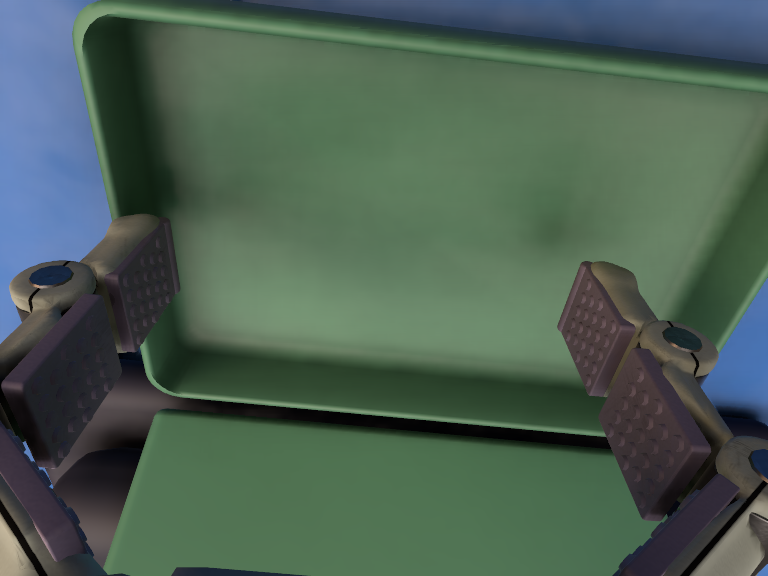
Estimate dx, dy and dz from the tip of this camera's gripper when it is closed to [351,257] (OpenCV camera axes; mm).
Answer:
(-8, -6, 31)

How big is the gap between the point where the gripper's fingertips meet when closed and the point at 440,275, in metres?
0.04

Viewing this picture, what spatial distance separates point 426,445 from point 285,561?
0.06m

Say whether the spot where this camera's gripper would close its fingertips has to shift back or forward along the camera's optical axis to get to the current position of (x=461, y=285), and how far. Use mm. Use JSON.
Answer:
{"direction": "forward", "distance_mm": 36}

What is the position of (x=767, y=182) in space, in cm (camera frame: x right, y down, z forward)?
(10.6, -2.9, 14.2)

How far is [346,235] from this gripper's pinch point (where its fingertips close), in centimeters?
3.1

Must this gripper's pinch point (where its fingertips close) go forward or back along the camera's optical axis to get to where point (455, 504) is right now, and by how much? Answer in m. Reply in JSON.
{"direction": "forward", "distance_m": 0.028}

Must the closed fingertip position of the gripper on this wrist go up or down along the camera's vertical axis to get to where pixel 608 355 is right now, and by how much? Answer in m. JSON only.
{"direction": "down", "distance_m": 0.019}

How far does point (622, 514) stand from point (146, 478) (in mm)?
156

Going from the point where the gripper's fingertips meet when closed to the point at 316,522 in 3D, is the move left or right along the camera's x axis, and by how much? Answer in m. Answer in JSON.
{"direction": "left", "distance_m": 0.019}

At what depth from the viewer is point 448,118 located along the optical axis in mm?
144

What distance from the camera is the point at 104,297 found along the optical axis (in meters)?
0.11

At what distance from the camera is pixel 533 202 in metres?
0.16

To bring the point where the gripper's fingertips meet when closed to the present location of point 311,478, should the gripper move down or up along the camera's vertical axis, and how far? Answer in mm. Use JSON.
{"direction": "down", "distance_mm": 67}

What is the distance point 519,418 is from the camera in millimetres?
181

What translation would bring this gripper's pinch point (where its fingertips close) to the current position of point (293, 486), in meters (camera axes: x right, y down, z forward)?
(-0.027, 0.068, 0.027)

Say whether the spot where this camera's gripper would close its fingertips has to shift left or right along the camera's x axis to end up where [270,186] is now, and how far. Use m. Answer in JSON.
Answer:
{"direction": "left", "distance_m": 0.032}

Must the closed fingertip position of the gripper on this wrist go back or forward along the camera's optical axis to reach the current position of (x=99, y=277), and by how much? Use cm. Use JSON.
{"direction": "back", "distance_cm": 3.1}

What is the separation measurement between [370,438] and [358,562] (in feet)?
0.12

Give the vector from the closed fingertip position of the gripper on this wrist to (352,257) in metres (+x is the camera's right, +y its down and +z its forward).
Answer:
(-0.008, -0.006, 0.031)
